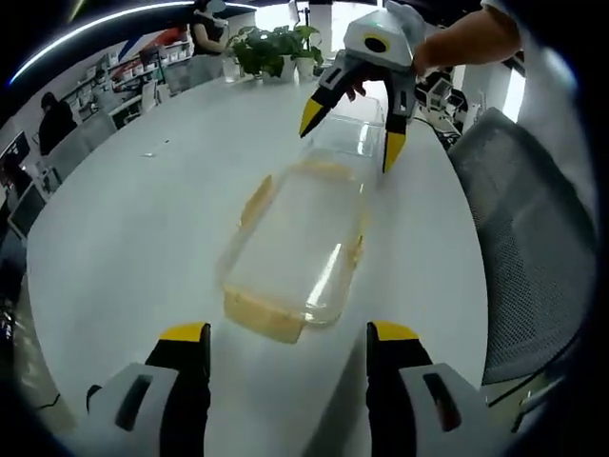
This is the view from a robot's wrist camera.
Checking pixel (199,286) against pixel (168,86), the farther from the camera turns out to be pixel (168,86).
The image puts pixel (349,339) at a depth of 13.4 cm.
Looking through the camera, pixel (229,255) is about 17.9 cm away.
